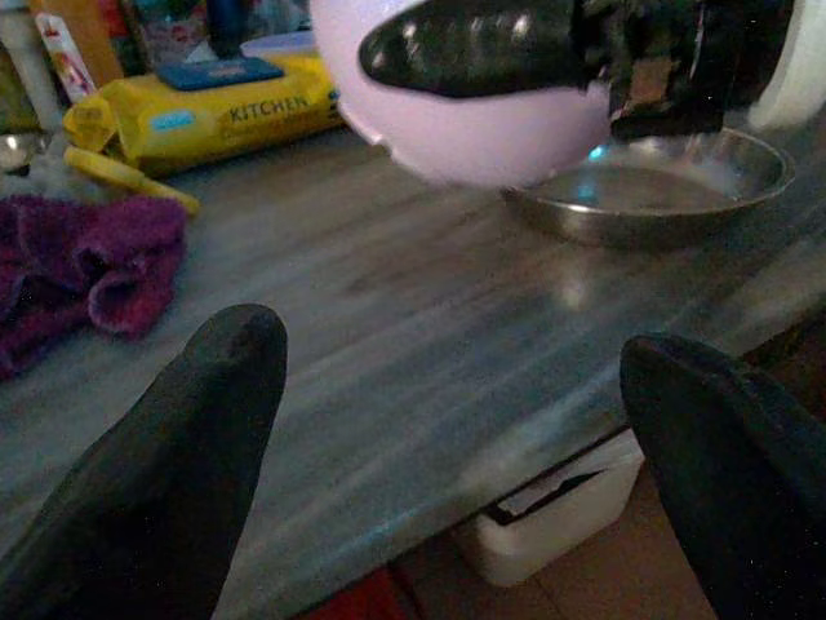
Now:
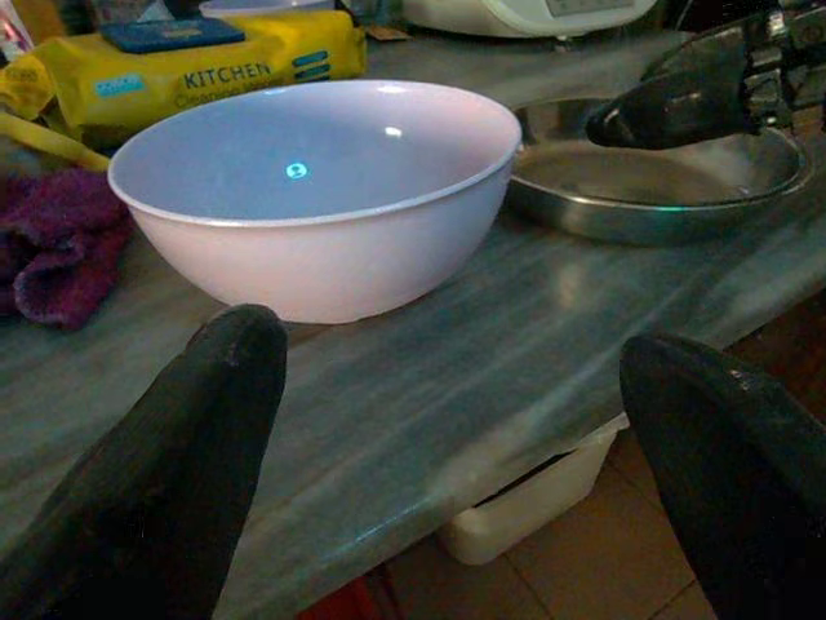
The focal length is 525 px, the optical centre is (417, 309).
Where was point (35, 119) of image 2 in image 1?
[100, 152]
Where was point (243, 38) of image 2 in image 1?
[281, 74]
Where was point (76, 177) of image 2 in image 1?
[138, 203]
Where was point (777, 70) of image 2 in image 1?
moved
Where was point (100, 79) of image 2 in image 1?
[155, 115]
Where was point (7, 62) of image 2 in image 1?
[71, 103]
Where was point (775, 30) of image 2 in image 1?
moved
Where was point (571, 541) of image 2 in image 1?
[602, 565]
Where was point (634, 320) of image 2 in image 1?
[652, 327]
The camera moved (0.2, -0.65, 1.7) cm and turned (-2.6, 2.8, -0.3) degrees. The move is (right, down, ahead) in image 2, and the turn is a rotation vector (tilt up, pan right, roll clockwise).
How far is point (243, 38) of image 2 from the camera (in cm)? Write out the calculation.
In image 1: (281, 74)
Lens distortion: small
Corrected for the turn = (281, 74) rotated by (2.6, -2.8, 0.3) degrees = (251, 40)
Parallax in x = 251 - 243 = 8 px, too small to triangulate
Depth: about 39.7 cm
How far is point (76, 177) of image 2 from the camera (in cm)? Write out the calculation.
In image 1: (138, 203)
Lens distortion: small
Corrected for the turn = (138, 203) rotated by (2.6, -2.8, 0.3) degrees = (102, 173)
Parallax in x = 102 - 76 = 26 px
Pixels from centre = 102 - 417 = -315 px
Depth = (focal length * move right - pixels from centre * move ahead) / parallax = (525 * 0.2 - (-315) * 1.7) / 26 = (105 - (-535.5)) / 26 = 640.5 / 26 = 24.6 cm
